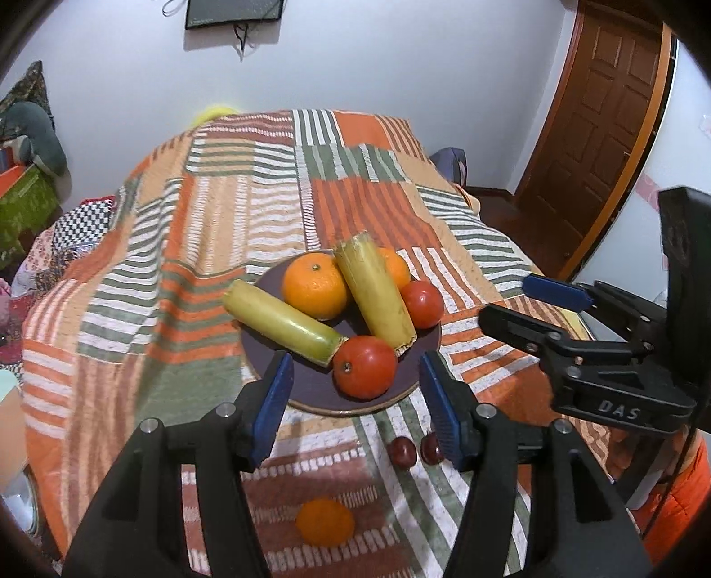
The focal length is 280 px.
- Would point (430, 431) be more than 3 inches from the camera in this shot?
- yes
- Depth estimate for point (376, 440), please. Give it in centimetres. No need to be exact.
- I'd estimate 19 centimetres.
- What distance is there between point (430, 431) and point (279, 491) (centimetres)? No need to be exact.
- I get 13 centimetres.
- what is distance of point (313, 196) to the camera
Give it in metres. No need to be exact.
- It's 0.40 metres away.
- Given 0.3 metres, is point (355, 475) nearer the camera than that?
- yes
